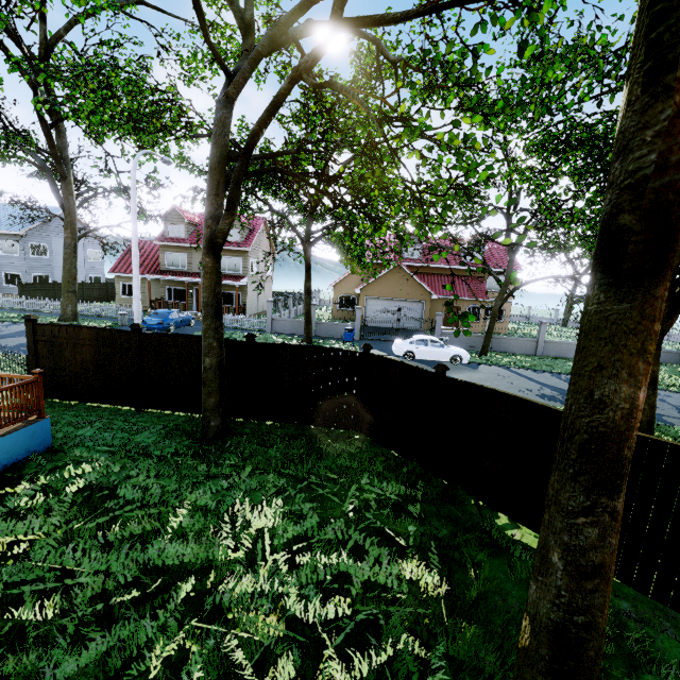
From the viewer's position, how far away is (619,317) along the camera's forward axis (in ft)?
7.50

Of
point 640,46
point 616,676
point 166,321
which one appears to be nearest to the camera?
point 640,46

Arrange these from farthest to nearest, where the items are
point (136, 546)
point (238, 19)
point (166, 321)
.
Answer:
point (166, 321) > point (238, 19) > point (136, 546)

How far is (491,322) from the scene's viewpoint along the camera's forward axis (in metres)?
22.1

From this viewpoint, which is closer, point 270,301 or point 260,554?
point 260,554

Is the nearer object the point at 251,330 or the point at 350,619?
the point at 350,619

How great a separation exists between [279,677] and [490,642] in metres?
2.75

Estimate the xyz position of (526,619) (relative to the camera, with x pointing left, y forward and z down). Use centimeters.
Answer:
(-150, 273, 225)

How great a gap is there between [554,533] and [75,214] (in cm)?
2990

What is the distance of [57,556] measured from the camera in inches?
190

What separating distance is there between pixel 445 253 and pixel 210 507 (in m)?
6.01

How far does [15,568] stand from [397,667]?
541 cm

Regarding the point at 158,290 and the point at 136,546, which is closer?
the point at 136,546

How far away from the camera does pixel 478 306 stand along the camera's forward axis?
32375 millimetres

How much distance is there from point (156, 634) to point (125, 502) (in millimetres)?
2811

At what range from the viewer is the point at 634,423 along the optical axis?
2.29 m

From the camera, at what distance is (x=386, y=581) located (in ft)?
16.7

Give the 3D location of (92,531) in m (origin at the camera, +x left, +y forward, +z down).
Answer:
(4.15, 5.71, 3.22)

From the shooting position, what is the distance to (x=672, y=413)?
14156mm

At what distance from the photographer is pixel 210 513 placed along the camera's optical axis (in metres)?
6.09

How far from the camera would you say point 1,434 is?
6.74m

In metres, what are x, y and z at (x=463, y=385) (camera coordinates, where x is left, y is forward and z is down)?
(-2.61, 7.17, 0.95)

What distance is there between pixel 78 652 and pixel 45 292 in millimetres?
35234
